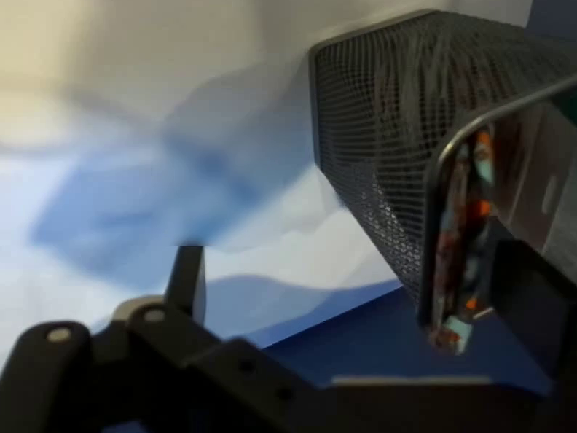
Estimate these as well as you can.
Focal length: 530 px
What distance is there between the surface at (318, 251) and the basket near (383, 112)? It's about 5.4 inches.
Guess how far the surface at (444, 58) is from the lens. Estimated at 7.8 inches.
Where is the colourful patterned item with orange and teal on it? in the mesh holder
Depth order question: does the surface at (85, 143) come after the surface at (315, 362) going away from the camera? no
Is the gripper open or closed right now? The gripper is open.
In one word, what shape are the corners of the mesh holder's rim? rounded
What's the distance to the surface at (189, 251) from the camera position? That's 5.8 inches.
